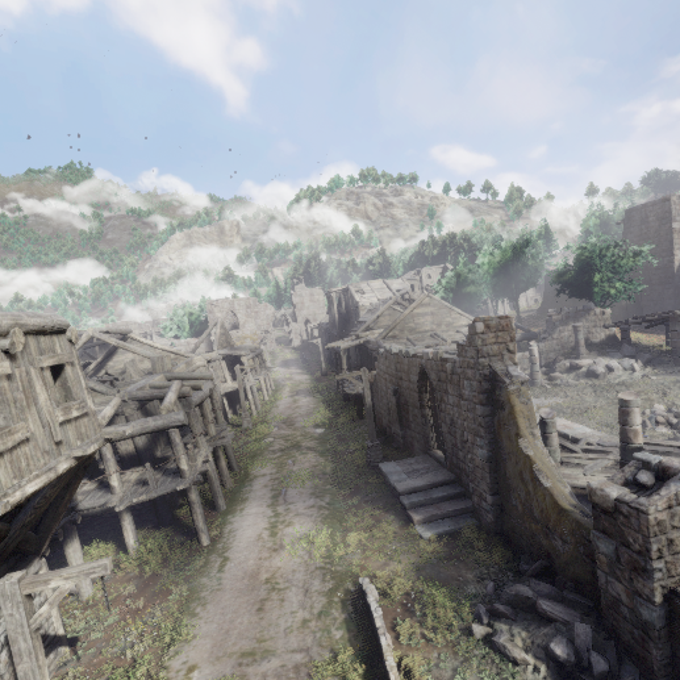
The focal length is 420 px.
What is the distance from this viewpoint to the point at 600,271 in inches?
1201

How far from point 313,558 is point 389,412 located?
11668 millimetres

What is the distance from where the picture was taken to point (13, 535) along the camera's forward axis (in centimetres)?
815

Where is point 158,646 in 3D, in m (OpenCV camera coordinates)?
(-4.69, 7.95, 10.52)

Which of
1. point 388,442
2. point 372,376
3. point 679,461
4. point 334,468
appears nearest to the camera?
point 679,461

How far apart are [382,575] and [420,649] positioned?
251 cm

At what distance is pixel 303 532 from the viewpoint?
14.5m

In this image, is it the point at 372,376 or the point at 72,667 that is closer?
the point at 72,667

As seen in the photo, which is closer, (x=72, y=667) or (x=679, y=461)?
(x=72, y=667)

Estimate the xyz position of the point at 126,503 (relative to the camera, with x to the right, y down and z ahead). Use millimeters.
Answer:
(-7277, 5622, 14188)

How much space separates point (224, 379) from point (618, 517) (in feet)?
112

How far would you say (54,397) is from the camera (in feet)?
29.4

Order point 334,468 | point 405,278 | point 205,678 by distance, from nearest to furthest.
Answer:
point 205,678, point 334,468, point 405,278

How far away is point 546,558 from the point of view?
10820 mm

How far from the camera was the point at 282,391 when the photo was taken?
46638 millimetres

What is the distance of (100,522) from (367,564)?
37.3ft

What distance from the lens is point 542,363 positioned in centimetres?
2924

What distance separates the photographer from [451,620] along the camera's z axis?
974cm

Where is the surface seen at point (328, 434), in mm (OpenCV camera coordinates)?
(-729, 6045, 26201)

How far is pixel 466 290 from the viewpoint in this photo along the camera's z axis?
143 feet

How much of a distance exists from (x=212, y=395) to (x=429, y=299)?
18.2 metres

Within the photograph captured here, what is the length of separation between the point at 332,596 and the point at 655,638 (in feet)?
24.0

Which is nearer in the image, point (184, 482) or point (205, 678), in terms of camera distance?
point (205, 678)
